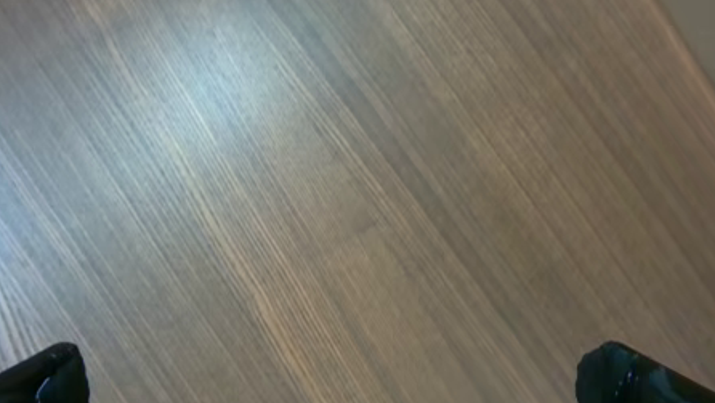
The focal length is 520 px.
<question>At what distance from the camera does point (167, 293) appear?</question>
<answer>33.1 cm</answer>
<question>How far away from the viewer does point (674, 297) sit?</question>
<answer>38.3 cm</answer>
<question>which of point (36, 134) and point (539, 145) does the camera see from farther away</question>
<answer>Point (539, 145)</answer>
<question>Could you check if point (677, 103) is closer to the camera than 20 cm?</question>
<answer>No</answer>
